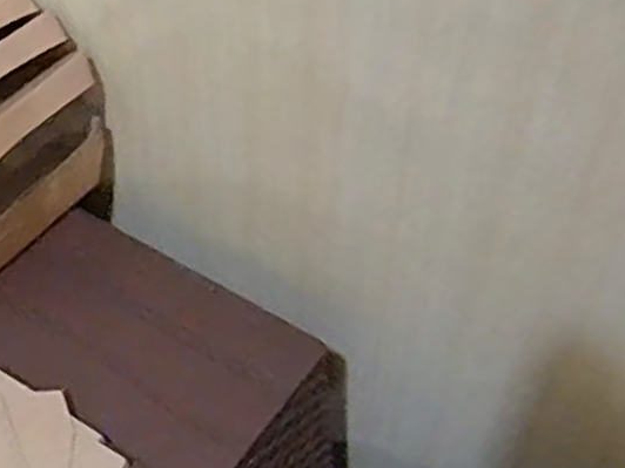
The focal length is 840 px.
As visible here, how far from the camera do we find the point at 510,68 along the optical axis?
1.665 feet

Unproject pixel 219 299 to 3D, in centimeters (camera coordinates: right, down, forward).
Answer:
(-8.0, 5.5, 71.3)

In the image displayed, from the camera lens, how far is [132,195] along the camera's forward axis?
31.75 inches

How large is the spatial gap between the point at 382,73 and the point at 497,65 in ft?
0.263

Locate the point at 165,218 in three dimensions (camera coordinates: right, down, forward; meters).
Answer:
(-0.142, -0.015, 0.799)

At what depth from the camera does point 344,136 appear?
614 millimetres

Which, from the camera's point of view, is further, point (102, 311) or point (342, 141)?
point (102, 311)

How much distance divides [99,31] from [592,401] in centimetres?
48.9

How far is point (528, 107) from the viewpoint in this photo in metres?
0.520

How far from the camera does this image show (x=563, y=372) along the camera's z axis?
0.656 meters

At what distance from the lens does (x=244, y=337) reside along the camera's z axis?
0.677 m

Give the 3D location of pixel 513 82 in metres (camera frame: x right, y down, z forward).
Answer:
(0.119, -0.091, 0.513)

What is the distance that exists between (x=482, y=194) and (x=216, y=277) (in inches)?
12.47

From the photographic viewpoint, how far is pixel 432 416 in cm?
78.6

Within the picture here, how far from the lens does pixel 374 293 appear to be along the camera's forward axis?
71.2 centimetres

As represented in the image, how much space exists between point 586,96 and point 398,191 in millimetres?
162

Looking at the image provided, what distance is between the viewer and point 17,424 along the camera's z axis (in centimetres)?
60.5

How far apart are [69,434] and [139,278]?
151mm

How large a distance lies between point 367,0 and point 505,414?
0.376 m
